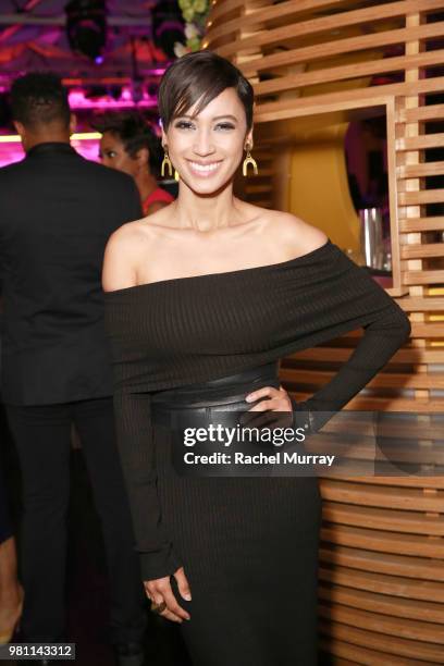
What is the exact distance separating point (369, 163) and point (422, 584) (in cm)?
1043

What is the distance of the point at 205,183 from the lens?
192 centimetres

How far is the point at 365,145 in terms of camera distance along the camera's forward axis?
12.7 m

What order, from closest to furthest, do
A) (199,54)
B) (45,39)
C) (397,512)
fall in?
(199,54), (397,512), (45,39)

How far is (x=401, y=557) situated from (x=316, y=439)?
0.45 meters

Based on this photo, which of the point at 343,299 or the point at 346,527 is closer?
the point at 343,299

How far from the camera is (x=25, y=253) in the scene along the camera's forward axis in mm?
3055

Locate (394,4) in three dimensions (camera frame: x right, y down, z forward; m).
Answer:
(0.49, -0.93, 2.63)

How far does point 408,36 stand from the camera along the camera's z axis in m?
2.60

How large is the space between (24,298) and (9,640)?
1.29 m

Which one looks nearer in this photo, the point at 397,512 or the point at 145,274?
the point at 145,274

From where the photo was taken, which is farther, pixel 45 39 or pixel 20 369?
pixel 45 39

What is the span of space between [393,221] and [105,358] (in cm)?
111

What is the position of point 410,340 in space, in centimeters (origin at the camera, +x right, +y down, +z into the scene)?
(55, 2, 270)

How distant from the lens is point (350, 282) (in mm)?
2072

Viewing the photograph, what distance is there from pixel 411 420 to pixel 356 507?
37 cm

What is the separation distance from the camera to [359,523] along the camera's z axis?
9.30 ft

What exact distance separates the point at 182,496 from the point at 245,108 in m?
0.83

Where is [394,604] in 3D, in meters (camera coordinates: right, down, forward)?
(0.53, 0.83, 2.83)

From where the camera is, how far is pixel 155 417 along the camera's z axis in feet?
6.45

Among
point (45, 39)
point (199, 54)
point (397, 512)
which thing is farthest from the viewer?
point (45, 39)

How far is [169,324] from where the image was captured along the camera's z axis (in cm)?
189

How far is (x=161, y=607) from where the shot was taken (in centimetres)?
194
